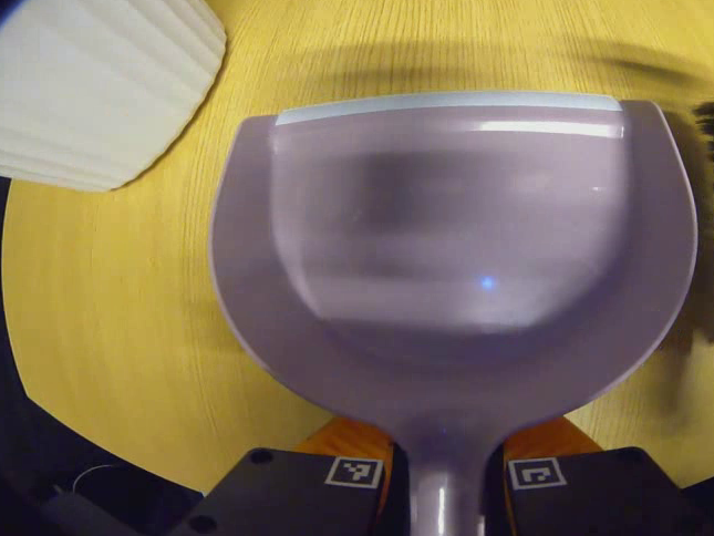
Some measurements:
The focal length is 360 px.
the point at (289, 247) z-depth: 16.2 cm
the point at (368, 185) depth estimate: 15.4 cm
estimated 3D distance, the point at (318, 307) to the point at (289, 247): 3.4 cm
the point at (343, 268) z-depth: 15.5 cm
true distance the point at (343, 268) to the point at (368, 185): 4.3 cm
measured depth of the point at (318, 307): 15.6 cm
